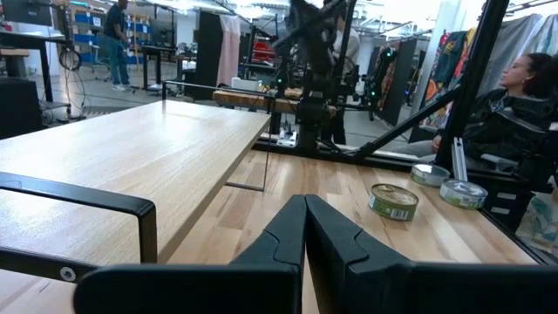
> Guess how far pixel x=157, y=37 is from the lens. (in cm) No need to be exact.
454
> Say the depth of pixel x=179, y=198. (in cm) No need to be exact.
20
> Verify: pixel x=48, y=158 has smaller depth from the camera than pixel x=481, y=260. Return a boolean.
true
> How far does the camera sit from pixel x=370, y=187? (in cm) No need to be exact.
62
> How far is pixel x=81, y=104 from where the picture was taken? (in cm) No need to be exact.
395
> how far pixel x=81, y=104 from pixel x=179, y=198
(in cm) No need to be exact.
471
